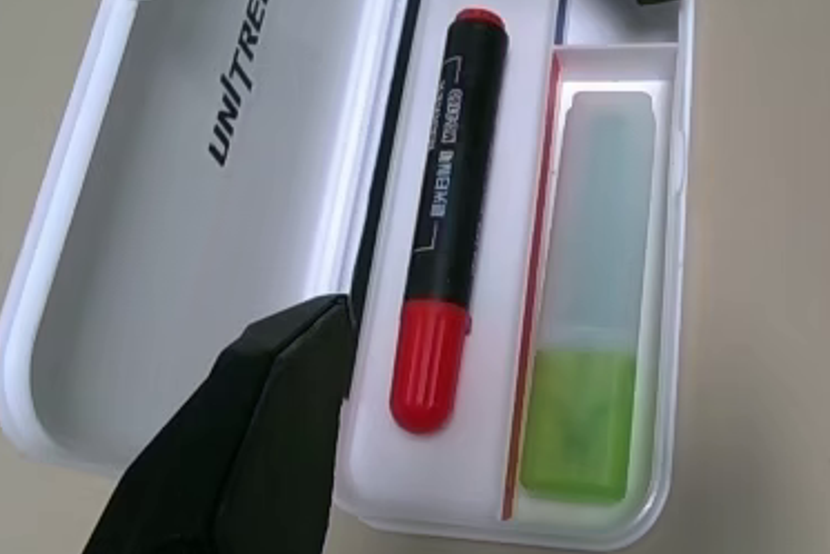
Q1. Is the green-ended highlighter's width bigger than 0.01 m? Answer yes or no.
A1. Yes

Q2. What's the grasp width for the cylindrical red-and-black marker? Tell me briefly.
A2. 0.017 m

